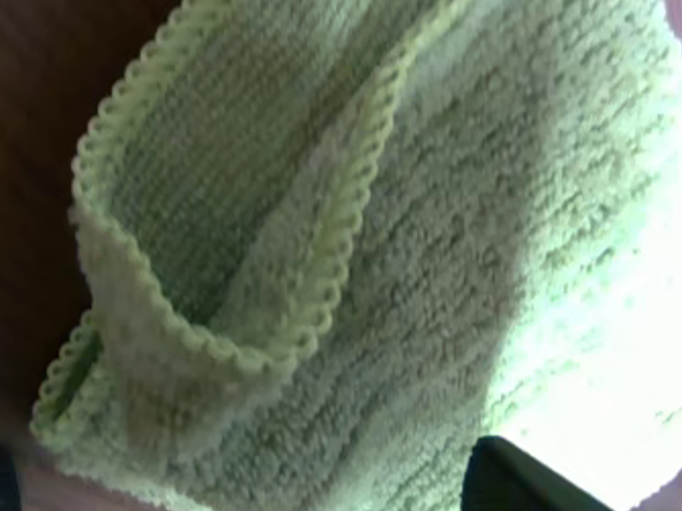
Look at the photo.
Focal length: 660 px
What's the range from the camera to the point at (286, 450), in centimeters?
Roughly 9 centimeters.

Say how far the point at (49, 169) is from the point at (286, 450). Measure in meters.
About 0.05 meters apart.

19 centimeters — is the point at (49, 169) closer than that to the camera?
yes

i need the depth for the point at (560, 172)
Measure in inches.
I'd say 4 inches.

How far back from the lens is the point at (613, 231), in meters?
Roughly 0.11 meters from the viewpoint.

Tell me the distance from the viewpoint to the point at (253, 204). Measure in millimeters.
I'd say 85 millimeters.

